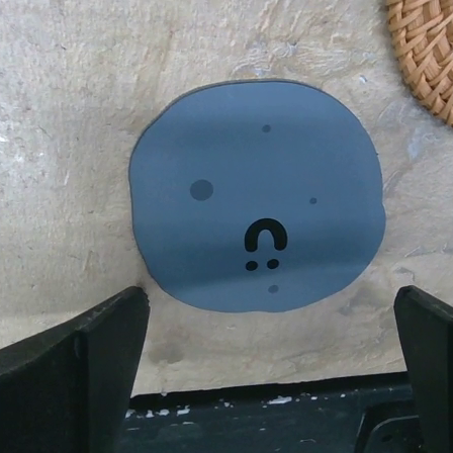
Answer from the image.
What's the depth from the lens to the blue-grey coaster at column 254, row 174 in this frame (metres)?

I'd say 0.134 m.

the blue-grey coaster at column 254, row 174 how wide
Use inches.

I'd say 3.2 in.

